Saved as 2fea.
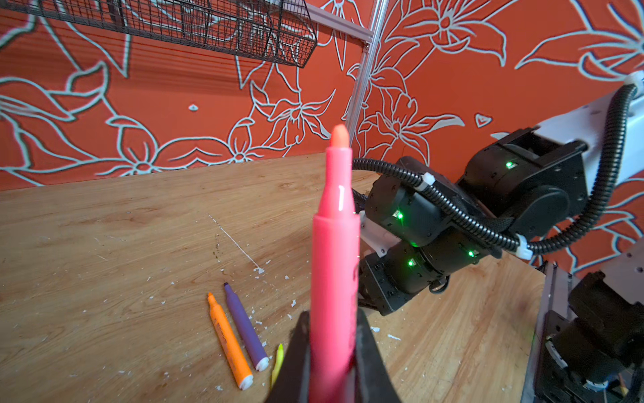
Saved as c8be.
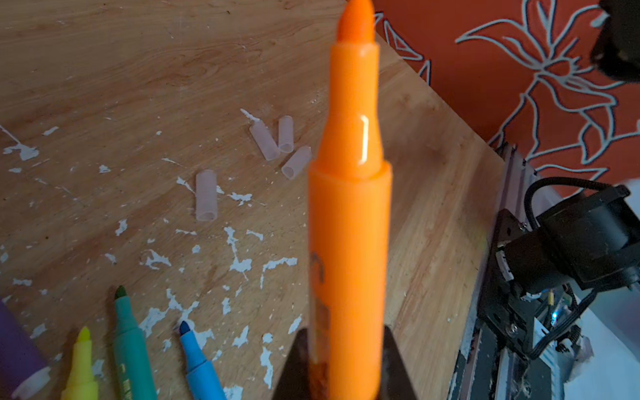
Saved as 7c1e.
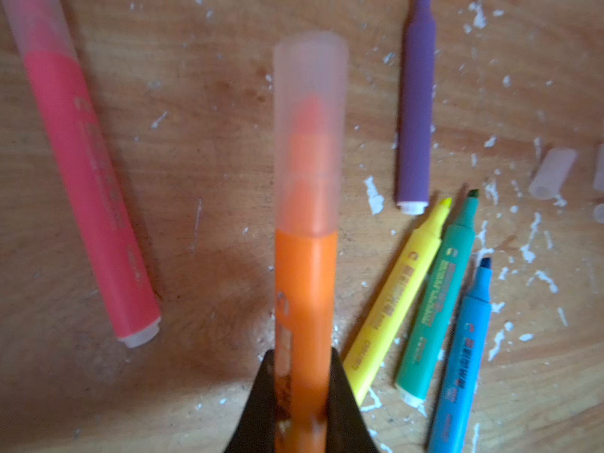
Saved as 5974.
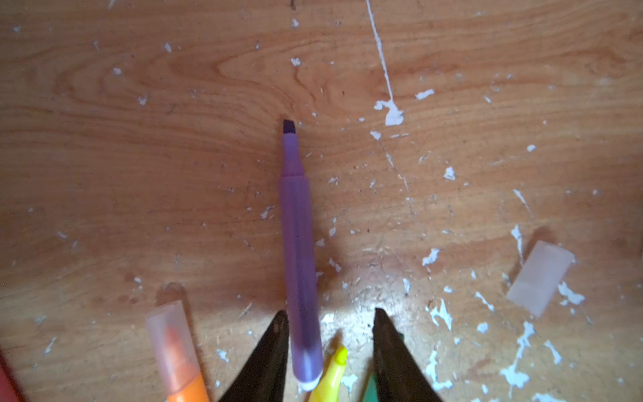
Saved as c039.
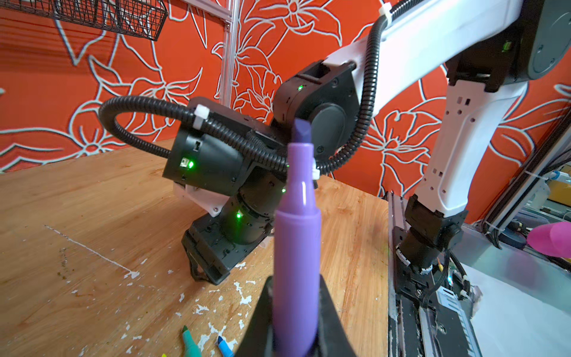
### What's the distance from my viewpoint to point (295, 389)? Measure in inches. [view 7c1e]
2.6 inches

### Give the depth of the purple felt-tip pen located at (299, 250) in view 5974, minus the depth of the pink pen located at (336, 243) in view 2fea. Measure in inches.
1.6 inches

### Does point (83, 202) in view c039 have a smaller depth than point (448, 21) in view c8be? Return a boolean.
true

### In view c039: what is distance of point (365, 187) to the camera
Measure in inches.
29.6 inches

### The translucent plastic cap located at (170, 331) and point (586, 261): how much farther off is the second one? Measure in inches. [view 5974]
0.9 inches

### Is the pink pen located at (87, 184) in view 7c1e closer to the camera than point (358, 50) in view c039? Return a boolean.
true

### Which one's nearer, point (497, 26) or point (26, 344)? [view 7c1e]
point (26, 344)

